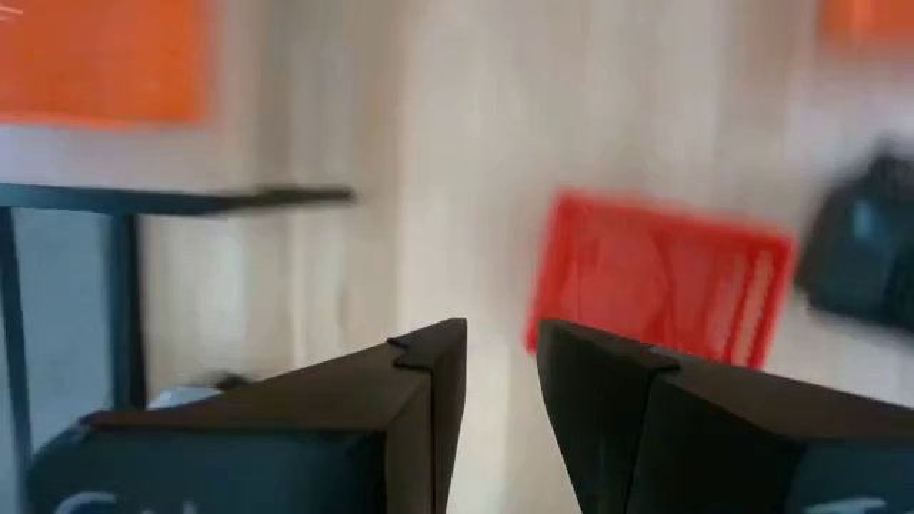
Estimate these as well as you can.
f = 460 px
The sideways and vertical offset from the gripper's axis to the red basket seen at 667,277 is 14.3 cm right and 7.3 cm down.
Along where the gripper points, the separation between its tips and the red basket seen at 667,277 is 22.3 cm.
